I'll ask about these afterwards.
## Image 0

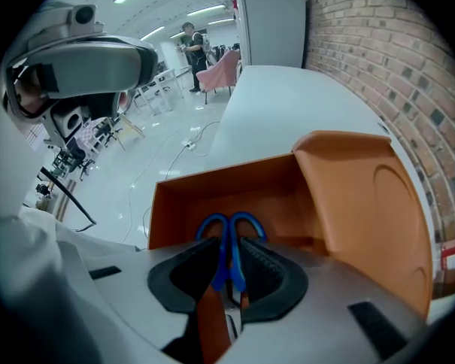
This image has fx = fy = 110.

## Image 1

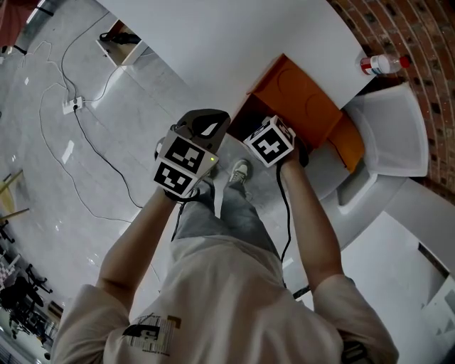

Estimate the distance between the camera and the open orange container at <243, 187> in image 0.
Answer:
125mm
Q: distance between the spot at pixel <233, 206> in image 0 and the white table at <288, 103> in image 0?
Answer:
312mm
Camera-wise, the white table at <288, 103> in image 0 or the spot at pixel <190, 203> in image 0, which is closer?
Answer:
the spot at pixel <190, 203> in image 0
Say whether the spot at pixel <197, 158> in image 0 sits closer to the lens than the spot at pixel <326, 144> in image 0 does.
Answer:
no
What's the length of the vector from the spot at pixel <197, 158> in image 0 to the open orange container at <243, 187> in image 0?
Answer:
1185mm
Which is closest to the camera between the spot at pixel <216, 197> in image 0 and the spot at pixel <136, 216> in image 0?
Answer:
the spot at pixel <216, 197> in image 0
